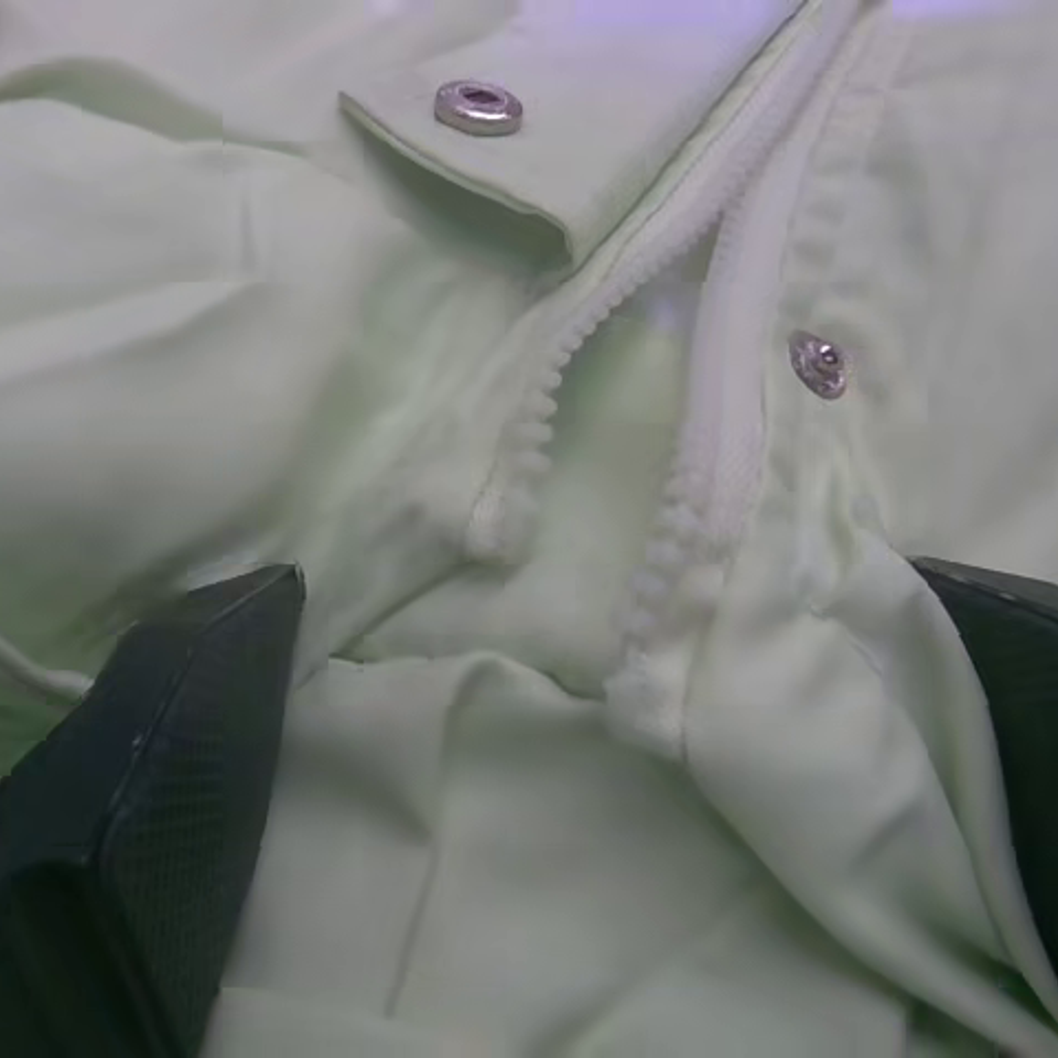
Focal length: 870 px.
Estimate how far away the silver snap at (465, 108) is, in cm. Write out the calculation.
Real size ≈ 1.2 cm
Edge pixels: (435, 108), (521, 108)
Apparent size = 521 - 435 = 86 px
Distance = focal length * real size / apparent size = 870 * 1.2 / 86 = 12.1 cm
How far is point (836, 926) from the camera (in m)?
0.076
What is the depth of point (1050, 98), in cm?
12.2
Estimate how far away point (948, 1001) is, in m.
0.075
